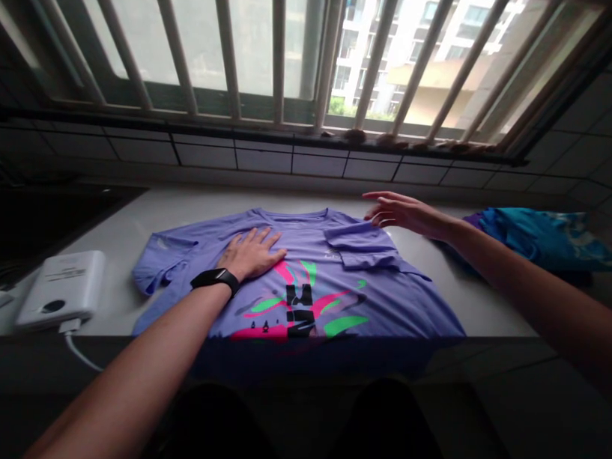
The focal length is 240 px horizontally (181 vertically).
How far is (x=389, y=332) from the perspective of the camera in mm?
328

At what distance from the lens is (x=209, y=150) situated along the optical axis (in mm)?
626

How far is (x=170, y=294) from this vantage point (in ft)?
1.169

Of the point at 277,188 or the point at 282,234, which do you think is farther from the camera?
the point at 277,188

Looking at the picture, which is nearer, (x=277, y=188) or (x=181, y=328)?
(x=181, y=328)

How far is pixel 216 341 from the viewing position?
31.6 centimetres

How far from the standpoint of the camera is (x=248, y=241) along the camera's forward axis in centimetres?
46.8

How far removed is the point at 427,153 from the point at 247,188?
520 mm

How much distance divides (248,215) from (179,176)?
0.931 ft

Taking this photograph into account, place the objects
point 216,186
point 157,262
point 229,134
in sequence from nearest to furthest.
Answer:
point 157,262
point 229,134
point 216,186

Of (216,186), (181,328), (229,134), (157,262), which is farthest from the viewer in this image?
(216,186)

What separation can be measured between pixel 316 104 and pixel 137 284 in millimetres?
595

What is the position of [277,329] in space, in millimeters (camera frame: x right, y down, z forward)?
(-38, 181, 322)

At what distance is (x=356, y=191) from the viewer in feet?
2.407

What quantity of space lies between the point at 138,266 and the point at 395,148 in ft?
2.154

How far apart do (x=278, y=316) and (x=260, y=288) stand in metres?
0.068

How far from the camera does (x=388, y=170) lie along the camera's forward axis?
67.0 centimetres

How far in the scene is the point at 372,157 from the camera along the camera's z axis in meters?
0.636

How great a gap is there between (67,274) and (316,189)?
0.581m

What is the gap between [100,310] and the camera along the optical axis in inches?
13.42

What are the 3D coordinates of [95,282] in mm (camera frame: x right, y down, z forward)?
(-303, 102, 359)

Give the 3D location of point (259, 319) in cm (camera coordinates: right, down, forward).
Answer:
(-6.4, 16.8, 33.5)
